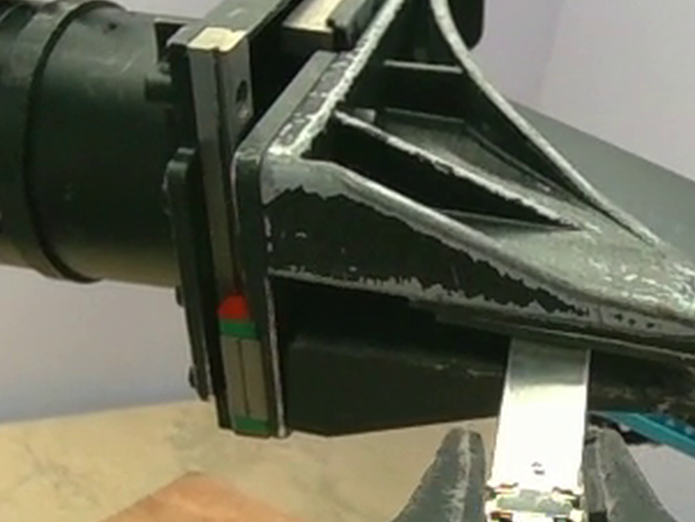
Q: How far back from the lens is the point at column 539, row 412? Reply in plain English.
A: The point at column 539, row 412 lies at roughly 15.2 cm from the camera.
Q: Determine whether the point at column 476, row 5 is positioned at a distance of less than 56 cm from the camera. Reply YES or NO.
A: YES
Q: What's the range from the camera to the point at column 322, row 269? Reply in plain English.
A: The estimated depth of the point at column 322, row 269 from the camera is 16.9 cm.
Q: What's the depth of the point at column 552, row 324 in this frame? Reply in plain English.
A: The distance from the camera to the point at column 552, row 324 is 16.3 cm.
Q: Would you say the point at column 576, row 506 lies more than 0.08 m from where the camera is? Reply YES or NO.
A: YES
